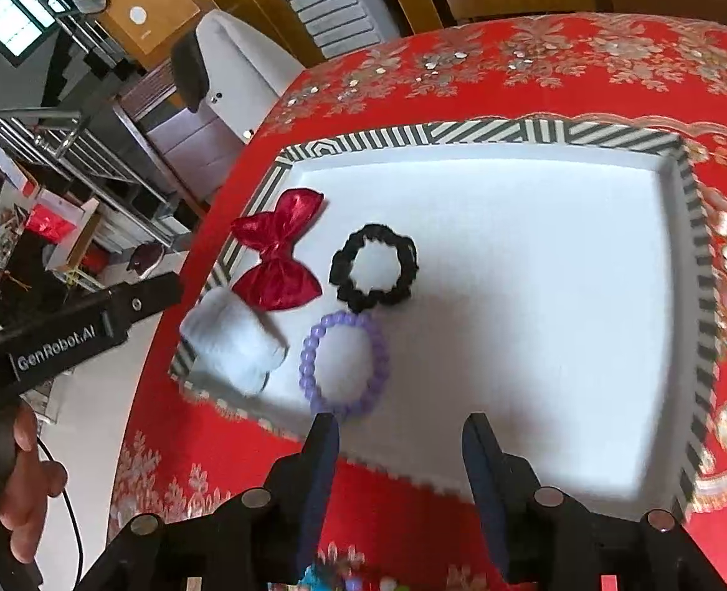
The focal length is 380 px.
| depth reading for the surface at (509, 197) (cm) | 23.7 |
| camera depth of the surface at (240, 45) (cm) | 64.6 |
| est. distance the surface at (216, 454) to the surface at (240, 45) (cm) | 76.1 |
| the surface at (530, 134) depth (cm) | 22.4 |
| measured depth of the surface at (216, 454) (cm) | 25.1 |
| range to the surface at (168, 321) (cm) | 36.2 |
| the surface at (548, 255) depth (cm) | 20.6 |
